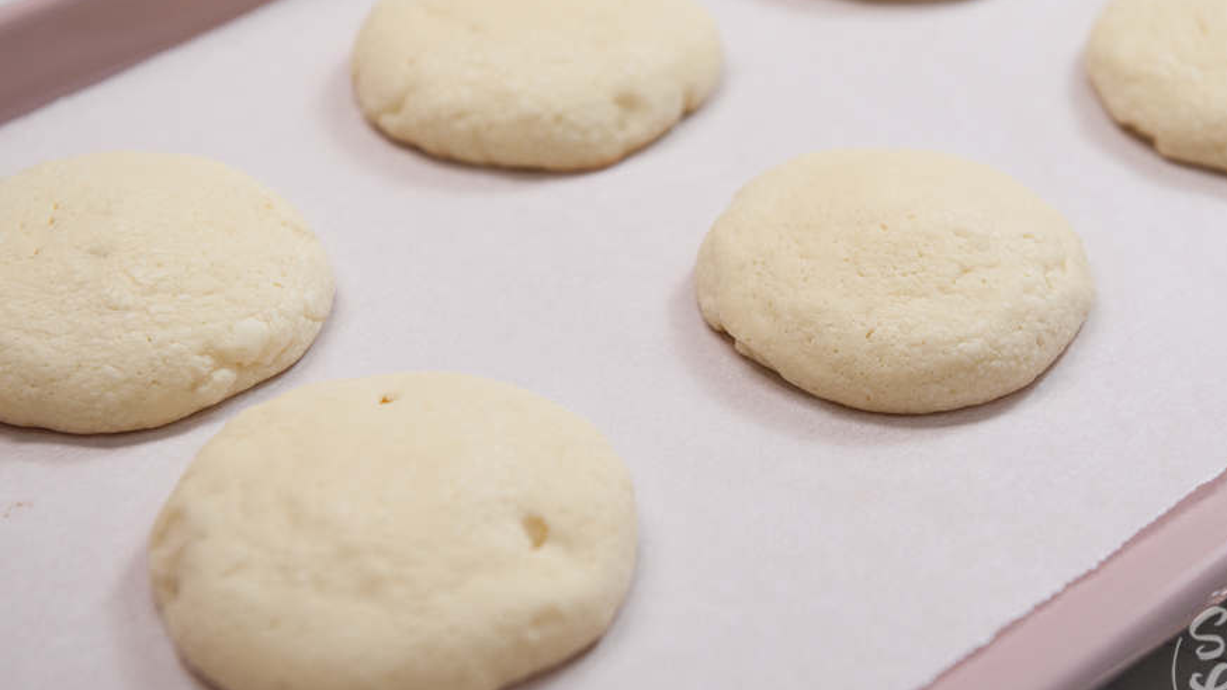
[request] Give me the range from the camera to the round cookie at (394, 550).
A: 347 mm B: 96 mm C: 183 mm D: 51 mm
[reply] A
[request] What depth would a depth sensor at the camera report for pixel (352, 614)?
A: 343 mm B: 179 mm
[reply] A
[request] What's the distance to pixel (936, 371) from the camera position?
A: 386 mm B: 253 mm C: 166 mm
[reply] A
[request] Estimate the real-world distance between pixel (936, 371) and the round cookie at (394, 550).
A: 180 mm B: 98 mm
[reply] B
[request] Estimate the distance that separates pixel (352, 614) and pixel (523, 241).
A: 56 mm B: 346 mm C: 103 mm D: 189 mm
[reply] C
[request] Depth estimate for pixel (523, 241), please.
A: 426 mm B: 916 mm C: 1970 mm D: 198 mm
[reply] A
